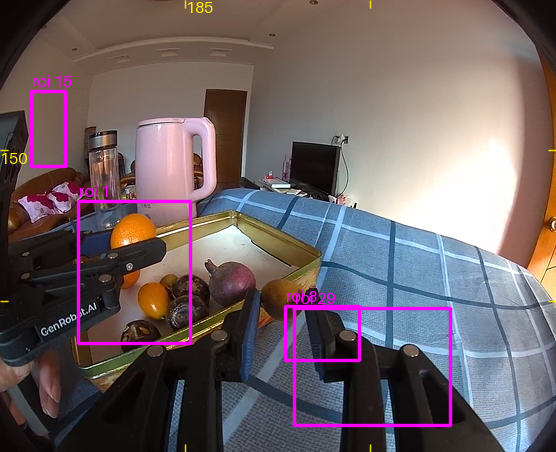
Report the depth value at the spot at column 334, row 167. 167 centimetres
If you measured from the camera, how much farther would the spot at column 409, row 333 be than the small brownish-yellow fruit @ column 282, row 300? 9 centimetres
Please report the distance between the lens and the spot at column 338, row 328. 8 centimetres
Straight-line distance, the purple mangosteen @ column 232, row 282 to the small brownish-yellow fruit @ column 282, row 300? 10 centimetres
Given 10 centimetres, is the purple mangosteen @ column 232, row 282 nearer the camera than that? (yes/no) No
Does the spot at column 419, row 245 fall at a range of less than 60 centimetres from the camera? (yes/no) Yes
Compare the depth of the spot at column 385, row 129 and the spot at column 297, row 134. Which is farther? The spot at column 297, row 134
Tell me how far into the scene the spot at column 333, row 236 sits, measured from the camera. 37 centimetres
